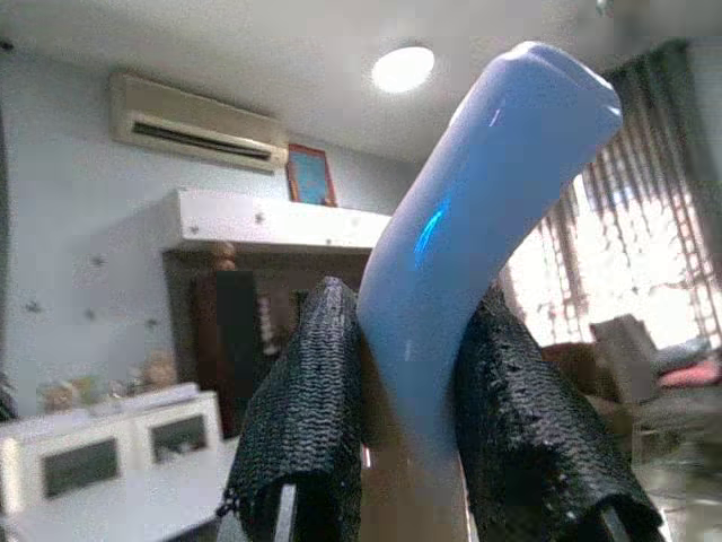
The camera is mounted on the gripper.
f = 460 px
From the look of it, the spot at (478, 96) is 7.6 centimeters from the camera.
The image puts the spot at (434, 394) at a depth of 7.6 centimeters.
The spot at (540, 167) and the spot at (478, 96) are 1.6 centimeters apart.
The depth at the spot at (322, 294) is 8.9 centimeters.
